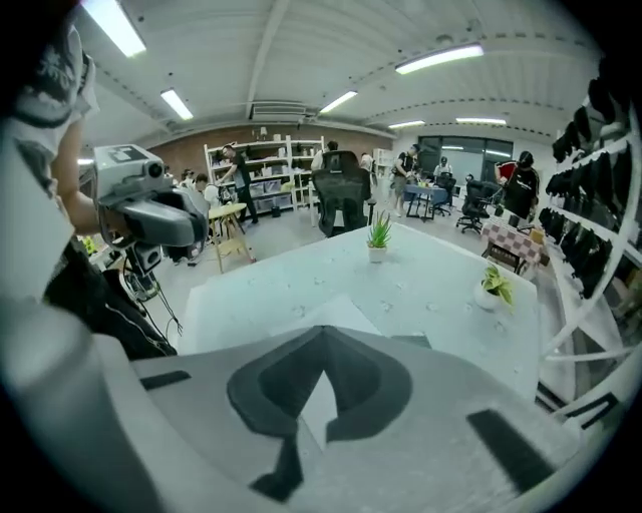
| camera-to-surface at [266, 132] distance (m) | 3.13 |
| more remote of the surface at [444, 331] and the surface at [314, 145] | surface at [314, 145] |
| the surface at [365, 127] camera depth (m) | 4.29 |
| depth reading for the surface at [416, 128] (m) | 4.41 |
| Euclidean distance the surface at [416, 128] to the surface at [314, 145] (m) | 4.41 |
